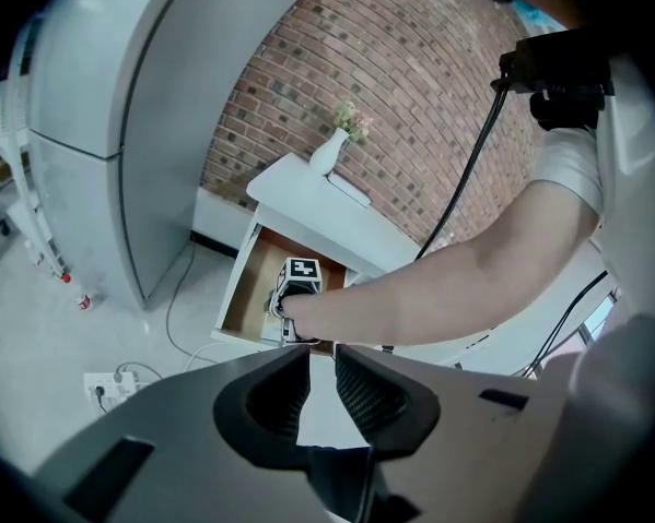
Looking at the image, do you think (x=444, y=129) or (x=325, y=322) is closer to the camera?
(x=325, y=322)

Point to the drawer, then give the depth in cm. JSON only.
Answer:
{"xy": [248, 288], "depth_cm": 43.4}

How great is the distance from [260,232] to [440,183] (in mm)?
1102

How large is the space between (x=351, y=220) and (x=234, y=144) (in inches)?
29.44

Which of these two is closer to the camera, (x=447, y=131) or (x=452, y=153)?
(x=447, y=131)

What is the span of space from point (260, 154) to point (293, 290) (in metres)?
0.799

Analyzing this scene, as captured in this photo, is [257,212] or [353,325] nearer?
[353,325]

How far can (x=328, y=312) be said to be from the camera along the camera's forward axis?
234 mm

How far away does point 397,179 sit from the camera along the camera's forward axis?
34.65 inches

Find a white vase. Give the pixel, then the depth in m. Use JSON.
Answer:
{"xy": [334, 153], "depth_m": 0.666}

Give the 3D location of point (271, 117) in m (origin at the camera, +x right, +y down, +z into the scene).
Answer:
(-0.263, -0.692, 0.620)

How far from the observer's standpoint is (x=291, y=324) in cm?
28.7

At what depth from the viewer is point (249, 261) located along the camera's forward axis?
458 millimetres

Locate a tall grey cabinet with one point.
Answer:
(95,153)

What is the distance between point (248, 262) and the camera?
45.5cm

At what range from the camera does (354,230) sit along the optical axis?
1.420 feet

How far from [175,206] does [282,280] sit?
0.729m

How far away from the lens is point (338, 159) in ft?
2.595

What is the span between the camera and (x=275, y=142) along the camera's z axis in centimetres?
70.2

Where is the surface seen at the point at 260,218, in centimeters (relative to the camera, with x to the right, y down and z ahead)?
(-14.8, -9.5, 34.5)
